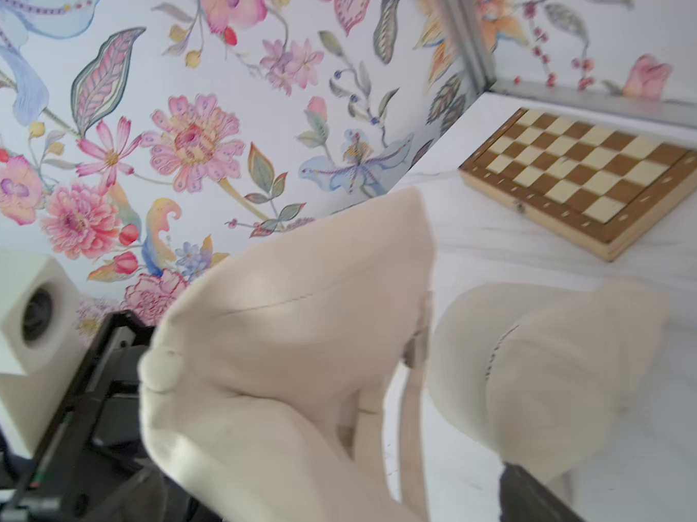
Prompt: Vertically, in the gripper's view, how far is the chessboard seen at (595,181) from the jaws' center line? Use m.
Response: 0.020 up

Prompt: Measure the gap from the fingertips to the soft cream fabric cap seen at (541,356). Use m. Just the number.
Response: 0.239

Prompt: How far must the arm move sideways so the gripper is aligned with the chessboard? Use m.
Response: 0.289 right

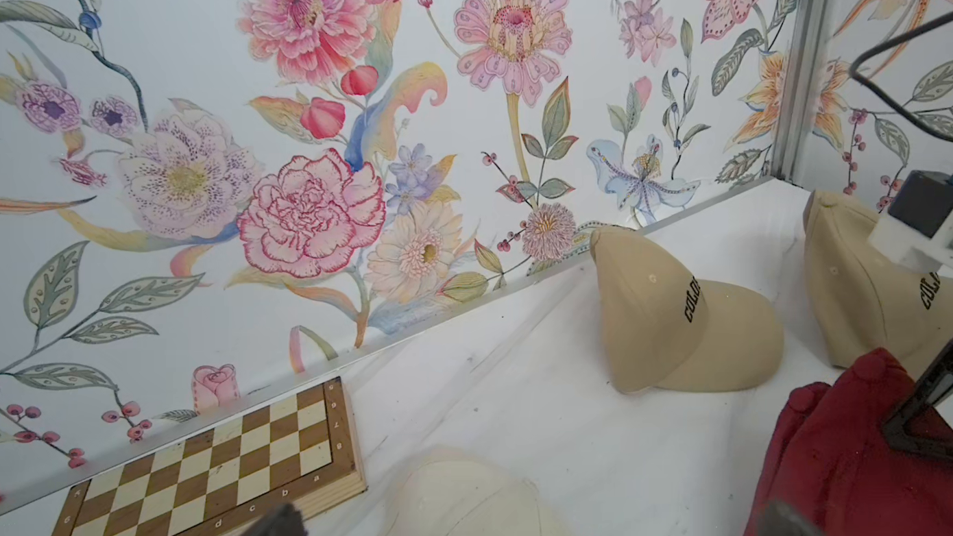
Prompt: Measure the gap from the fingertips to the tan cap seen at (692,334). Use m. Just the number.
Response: 0.411

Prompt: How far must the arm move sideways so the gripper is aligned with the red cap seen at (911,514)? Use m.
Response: 0.206 right

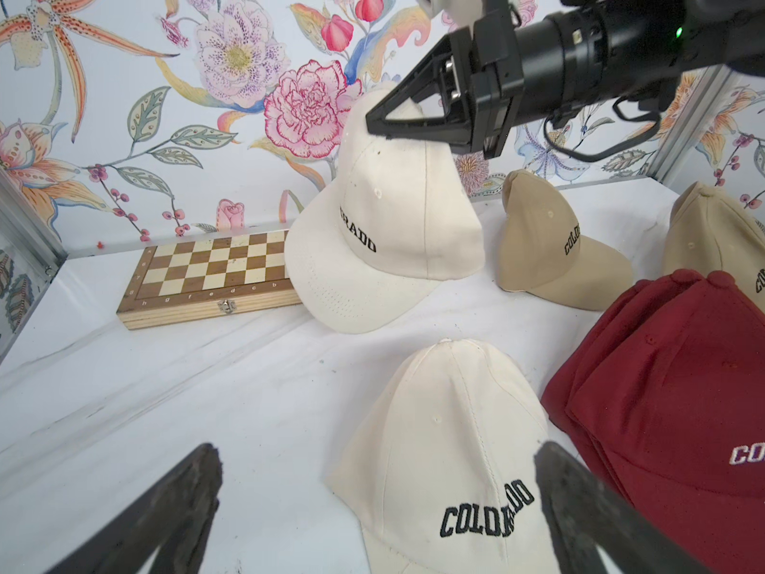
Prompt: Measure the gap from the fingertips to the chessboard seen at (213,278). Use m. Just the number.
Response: 0.390

